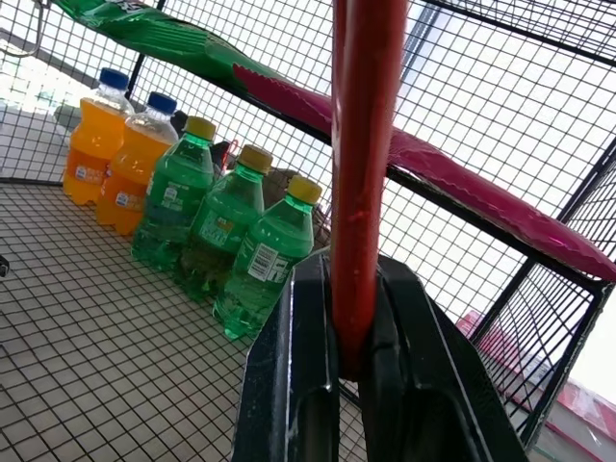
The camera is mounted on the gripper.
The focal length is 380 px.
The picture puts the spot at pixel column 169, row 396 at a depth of 0.27 m.
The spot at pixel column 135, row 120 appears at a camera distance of 0.40 m.
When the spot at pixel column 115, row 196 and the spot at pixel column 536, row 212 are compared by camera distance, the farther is the spot at pixel column 115, row 196.
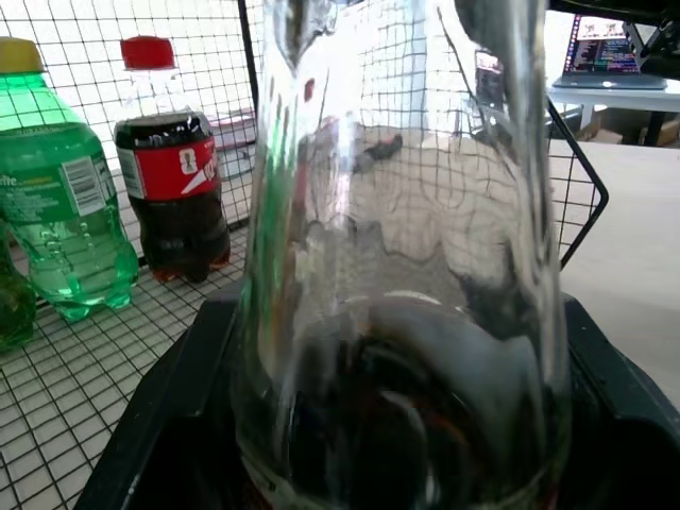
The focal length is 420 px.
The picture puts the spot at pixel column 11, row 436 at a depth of 0.19 m.
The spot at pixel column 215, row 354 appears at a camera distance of 0.06 m.
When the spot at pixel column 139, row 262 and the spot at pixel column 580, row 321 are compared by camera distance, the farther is the spot at pixel column 139, row 262.
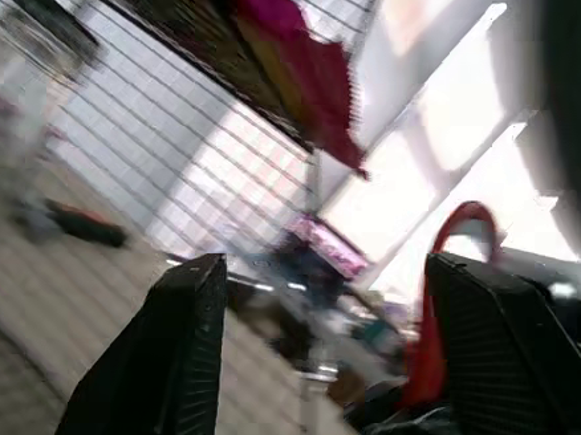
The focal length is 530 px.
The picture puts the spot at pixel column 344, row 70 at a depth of 0.16 m.
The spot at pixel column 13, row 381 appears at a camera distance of 0.28 m.
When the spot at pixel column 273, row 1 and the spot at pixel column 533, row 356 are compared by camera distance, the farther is the spot at pixel column 273, row 1.
